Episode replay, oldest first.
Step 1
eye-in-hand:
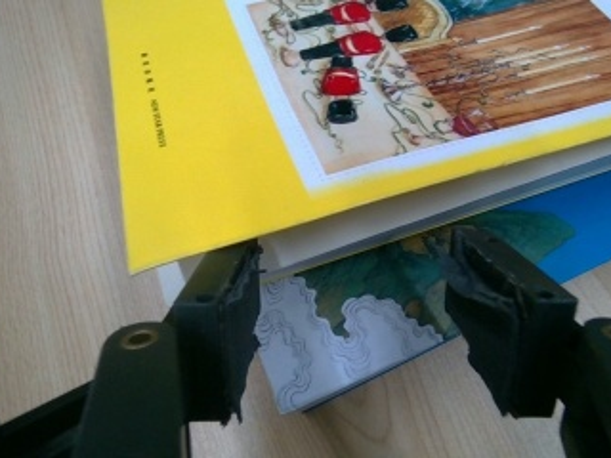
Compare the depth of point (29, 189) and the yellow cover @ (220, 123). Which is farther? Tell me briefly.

Point (29, 189) is more distant.

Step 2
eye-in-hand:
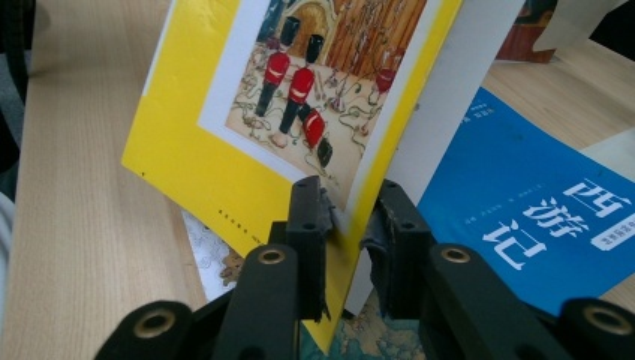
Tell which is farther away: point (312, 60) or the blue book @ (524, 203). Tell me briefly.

The blue book @ (524, 203) is farther.

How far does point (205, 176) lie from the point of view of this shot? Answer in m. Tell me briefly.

Point (205, 176) sits about 0.167 m away.

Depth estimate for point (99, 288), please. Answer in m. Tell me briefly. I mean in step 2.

0.169 m or so.

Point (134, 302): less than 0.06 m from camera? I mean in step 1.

no

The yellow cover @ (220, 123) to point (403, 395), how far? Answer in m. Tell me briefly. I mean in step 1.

My estimate is 0.105 m.

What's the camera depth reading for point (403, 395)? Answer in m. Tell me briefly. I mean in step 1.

Depth: 0.137 m.

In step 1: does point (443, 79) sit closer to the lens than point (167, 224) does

no

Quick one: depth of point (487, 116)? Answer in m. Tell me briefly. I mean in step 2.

The camera is 0.234 m from point (487, 116).

